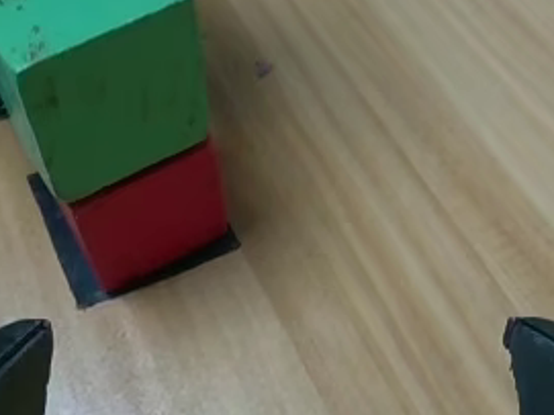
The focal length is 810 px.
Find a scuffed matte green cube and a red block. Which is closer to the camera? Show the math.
Scuffed matte green cube: pixel (80, 19), depth ≈ 15.7 cm
Red block: pixel (158, 215), depth ≈ 20.6 cm
Depths: 15.7 < 20.6
Closer: scuffed matte green cube
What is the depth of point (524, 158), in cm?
23.2
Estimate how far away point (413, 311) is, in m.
0.211
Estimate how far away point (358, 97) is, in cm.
25.0
